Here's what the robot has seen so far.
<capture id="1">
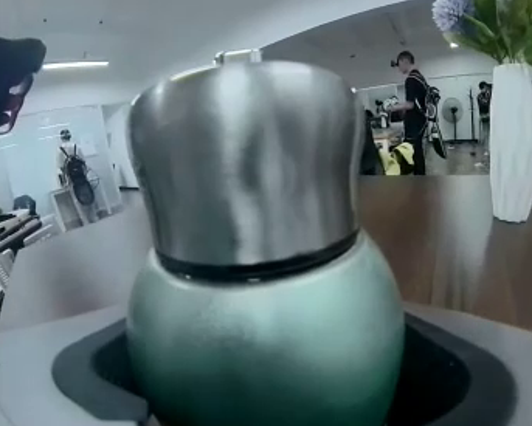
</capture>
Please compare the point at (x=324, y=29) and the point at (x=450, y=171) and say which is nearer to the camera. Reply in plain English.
The point at (x=324, y=29) is nearer.

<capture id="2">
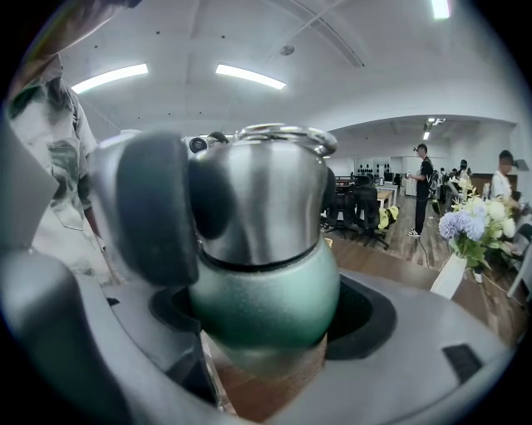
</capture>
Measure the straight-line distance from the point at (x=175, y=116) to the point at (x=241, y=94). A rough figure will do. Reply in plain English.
About 2.5 meters apart.

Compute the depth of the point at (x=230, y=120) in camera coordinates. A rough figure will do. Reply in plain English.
4.2 meters from the camera.

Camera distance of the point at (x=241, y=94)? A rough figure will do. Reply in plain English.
Roughly 2.8 meters from the viewpoint.

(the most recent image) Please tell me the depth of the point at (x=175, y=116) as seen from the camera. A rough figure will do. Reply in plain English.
It's 3.1 meters away.

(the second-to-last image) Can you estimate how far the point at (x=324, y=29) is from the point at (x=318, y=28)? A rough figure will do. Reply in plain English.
0.1 meters

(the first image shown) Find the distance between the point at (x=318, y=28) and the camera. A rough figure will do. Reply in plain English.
2.3 meters.

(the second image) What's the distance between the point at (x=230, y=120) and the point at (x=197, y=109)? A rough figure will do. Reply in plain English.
The distance is about 1.4 meters.

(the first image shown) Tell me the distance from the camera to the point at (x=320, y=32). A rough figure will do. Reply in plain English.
2.4 meters.

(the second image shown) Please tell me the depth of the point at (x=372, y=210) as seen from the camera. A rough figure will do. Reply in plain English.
About 1.4 meters.

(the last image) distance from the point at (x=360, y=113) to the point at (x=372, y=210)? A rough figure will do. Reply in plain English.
~1.9 meters

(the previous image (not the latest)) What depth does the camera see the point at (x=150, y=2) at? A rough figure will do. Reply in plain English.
Looks like 2.8 meters.

